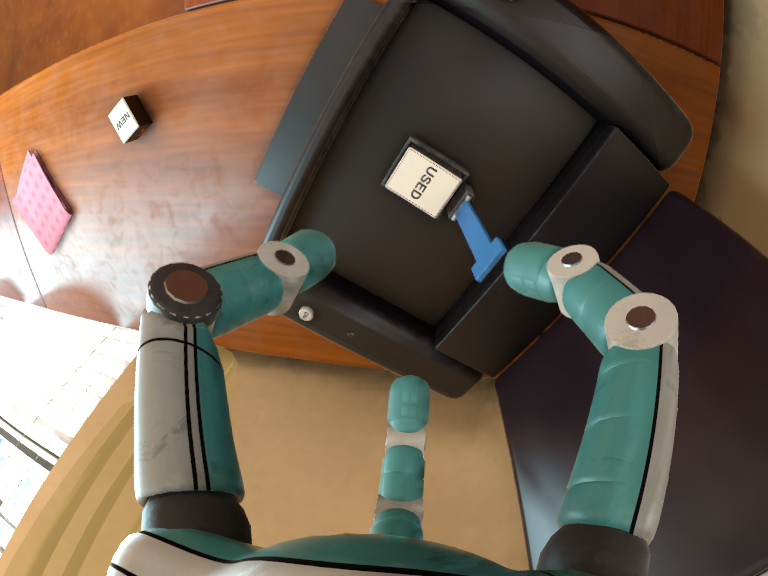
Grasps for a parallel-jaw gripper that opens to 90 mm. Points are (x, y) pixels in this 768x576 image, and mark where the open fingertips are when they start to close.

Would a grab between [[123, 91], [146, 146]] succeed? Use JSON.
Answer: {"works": true}

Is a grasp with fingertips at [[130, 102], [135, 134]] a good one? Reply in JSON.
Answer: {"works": false, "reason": "too_narrow"}

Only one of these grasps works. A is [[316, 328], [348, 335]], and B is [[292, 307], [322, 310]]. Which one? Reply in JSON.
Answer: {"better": "B", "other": "misses"}

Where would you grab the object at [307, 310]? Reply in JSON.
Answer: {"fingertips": [[288, 308], [326, 316]]}

